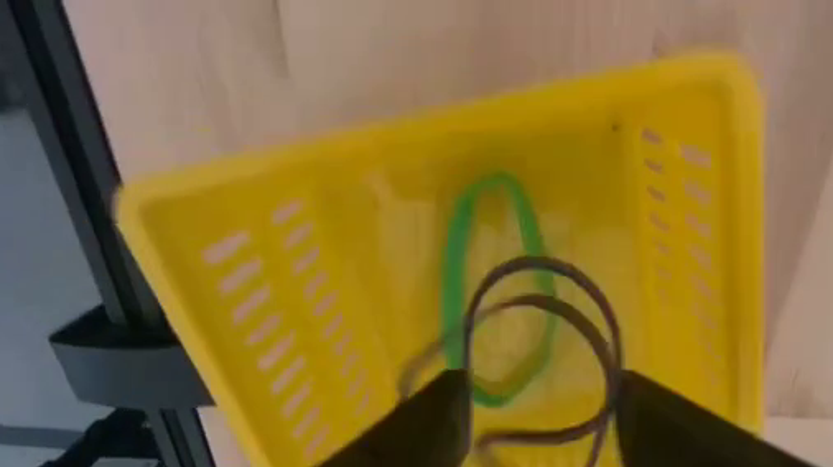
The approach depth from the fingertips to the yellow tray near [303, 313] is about 2.8 centimetres.
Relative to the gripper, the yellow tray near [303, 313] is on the left.
